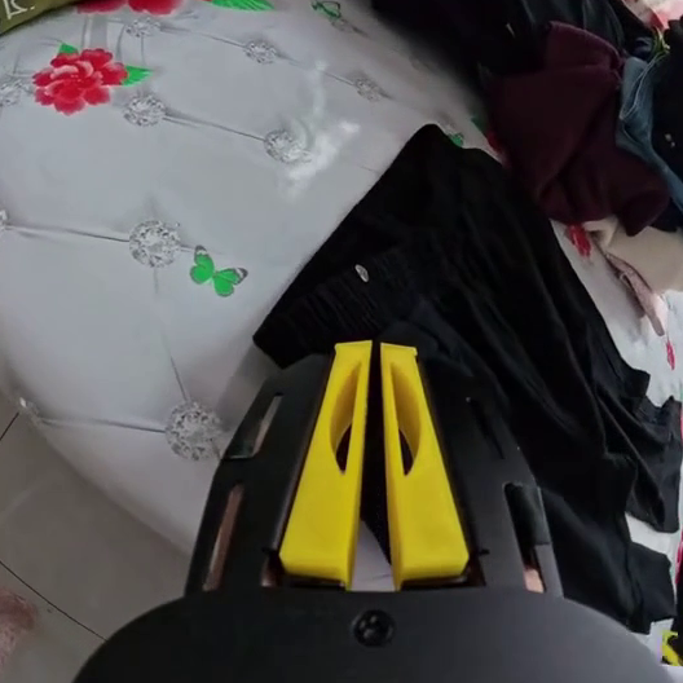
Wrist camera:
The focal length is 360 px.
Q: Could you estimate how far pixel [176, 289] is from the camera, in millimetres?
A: Estimated at 261 mm.
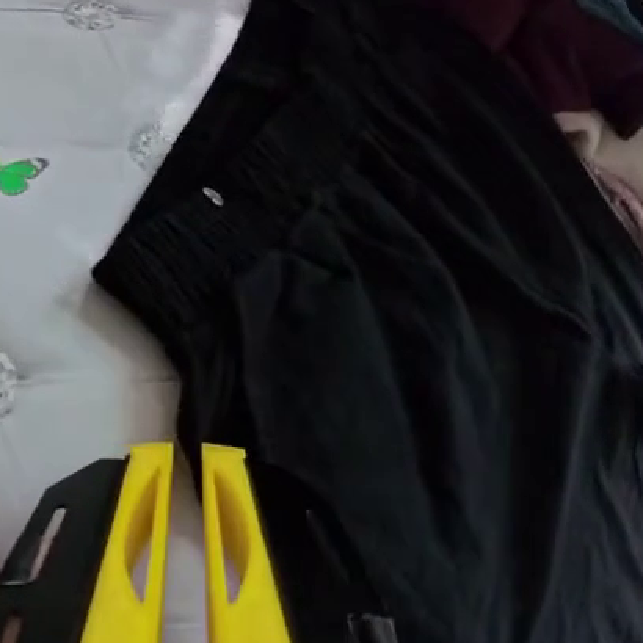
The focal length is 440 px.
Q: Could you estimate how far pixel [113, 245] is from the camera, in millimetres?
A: Estimated at 212 mm.
